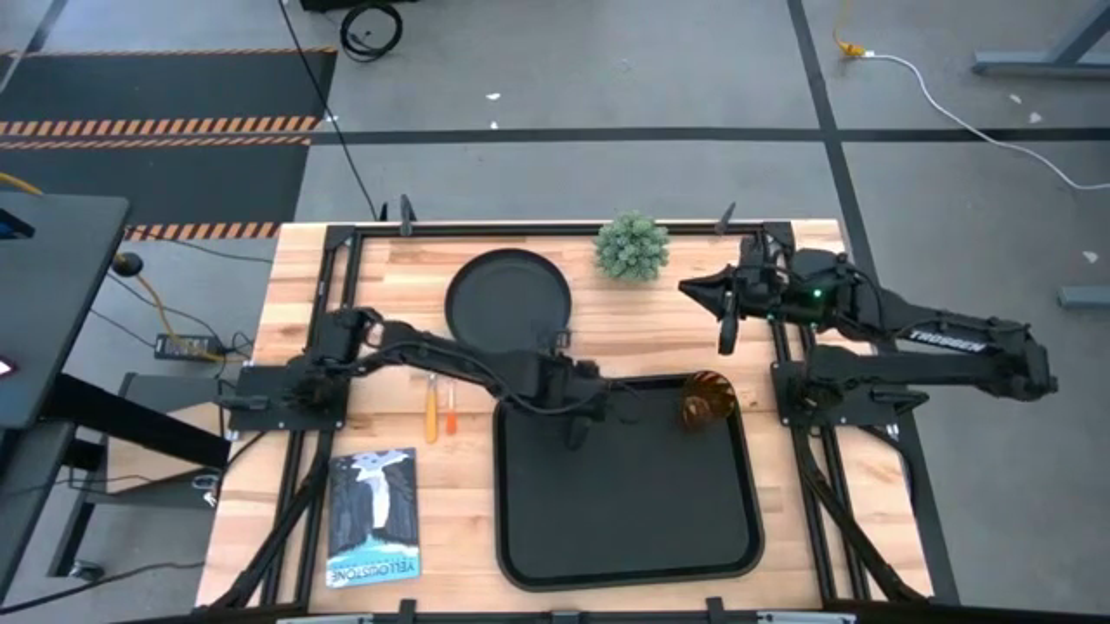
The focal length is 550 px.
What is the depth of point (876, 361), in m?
0.876
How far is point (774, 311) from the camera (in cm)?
77.7
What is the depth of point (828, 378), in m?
0.894
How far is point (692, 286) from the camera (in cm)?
83.1
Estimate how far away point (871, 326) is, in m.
0.729
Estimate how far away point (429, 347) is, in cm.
70.5
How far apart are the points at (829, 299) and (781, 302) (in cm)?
6.8
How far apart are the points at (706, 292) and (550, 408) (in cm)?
28.6
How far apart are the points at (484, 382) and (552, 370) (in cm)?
10.3
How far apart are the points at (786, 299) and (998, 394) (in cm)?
34.1
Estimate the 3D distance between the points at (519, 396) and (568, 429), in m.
0.206
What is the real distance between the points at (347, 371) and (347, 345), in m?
0.033
